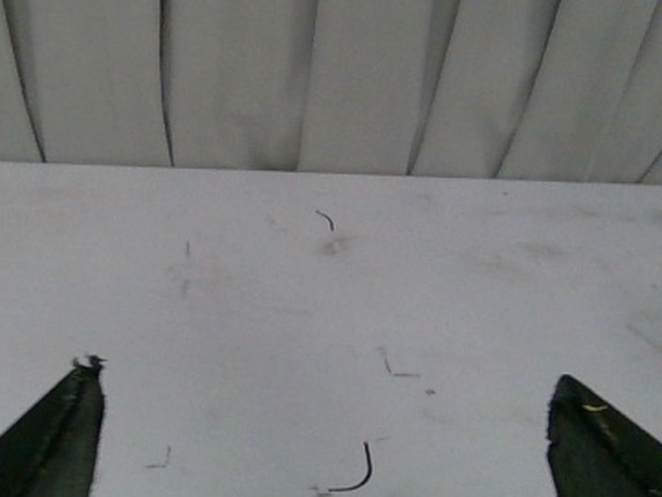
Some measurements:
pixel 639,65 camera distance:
25.8 inches
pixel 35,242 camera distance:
22.5 inches
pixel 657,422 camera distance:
19.0 inches
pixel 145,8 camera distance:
22.7 inches
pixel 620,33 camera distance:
24.5 inches
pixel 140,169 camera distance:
26.9 inches
